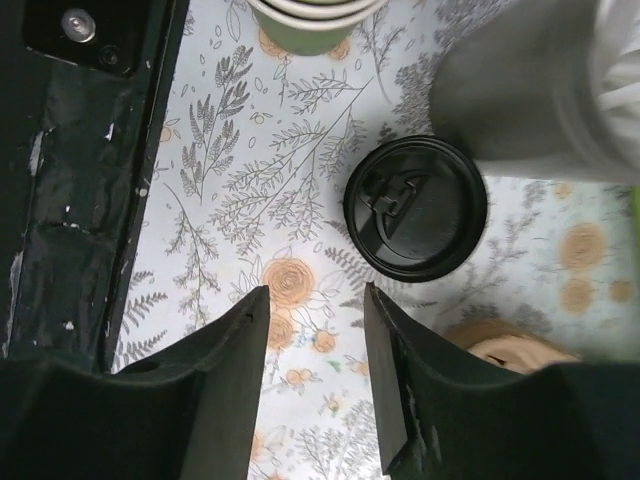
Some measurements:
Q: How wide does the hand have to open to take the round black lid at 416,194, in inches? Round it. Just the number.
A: 4
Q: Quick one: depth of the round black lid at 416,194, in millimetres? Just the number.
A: 256
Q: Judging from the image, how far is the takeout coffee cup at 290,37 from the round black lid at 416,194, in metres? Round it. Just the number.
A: 0.12
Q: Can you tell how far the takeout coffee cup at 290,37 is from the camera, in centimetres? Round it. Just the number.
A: 21
